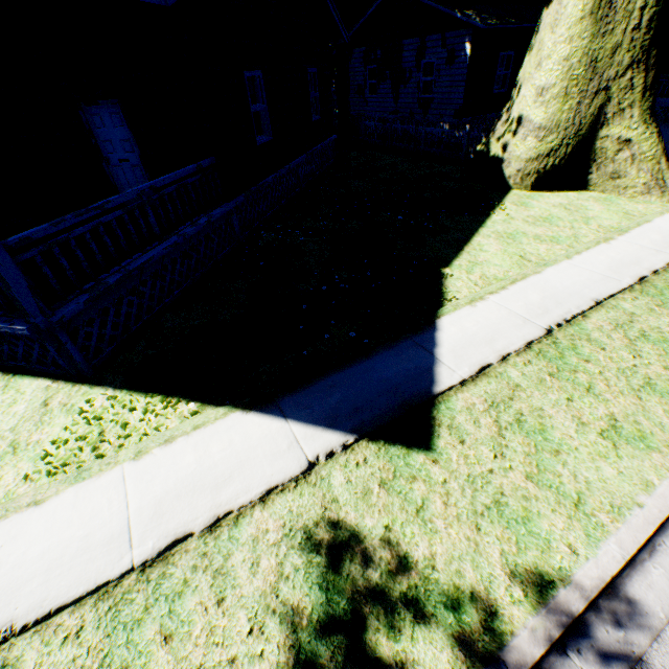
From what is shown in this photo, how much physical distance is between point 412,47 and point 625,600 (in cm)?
2303

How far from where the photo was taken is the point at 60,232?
24.6 ft

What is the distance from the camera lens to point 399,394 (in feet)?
13.9

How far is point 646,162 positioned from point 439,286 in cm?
770

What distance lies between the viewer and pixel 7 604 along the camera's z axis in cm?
276

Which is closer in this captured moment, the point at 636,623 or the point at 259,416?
the point at 636,623

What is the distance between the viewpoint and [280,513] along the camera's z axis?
3.17 metres

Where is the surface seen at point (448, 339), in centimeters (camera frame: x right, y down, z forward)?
(171, 7, 500)

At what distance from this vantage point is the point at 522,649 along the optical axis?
2326 mm

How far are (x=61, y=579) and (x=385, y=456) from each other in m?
3.08

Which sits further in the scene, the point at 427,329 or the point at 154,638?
the point at 427,329

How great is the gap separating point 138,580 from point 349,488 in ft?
6.40

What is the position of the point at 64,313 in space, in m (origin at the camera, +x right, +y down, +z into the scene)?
(-3.65, -0.29, 4.52)

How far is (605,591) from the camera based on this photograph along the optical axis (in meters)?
2.64

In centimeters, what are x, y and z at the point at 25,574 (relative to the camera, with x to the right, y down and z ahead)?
(-271, 210, 293)

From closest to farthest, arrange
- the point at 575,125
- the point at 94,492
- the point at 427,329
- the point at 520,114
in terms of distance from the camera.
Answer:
the point at 94,492, the point at 427,329, the point at 575,125, the point at 520,114

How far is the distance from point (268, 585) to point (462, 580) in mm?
1564

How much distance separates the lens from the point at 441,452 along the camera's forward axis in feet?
11.7

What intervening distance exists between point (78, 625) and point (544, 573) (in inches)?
145

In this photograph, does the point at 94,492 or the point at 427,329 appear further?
the point at 427,329

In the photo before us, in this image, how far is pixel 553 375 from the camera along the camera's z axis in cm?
428

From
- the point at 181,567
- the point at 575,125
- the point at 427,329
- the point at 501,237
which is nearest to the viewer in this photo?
the point at 181,567

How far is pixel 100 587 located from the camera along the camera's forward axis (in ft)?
9.21
